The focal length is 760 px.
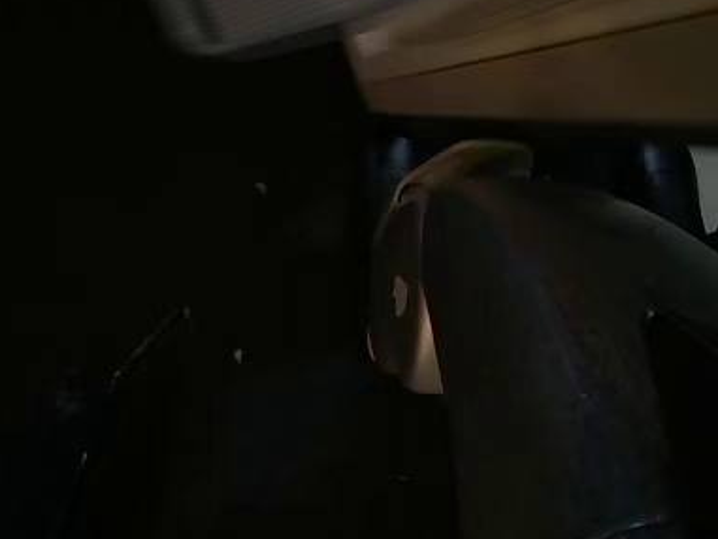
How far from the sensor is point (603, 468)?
0.383 feet

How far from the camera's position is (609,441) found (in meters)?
0.12

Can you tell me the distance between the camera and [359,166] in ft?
2.18

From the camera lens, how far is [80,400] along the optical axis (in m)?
0.08

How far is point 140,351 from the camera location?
0.09 meters

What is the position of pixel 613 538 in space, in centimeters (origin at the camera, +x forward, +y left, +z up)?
(10.7, -3.6, -3.8)

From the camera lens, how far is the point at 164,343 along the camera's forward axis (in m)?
0.10

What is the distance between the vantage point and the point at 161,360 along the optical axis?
0.10 m

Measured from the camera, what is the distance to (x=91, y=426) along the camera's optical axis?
7.8cm

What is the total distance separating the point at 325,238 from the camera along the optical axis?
2.218 ft
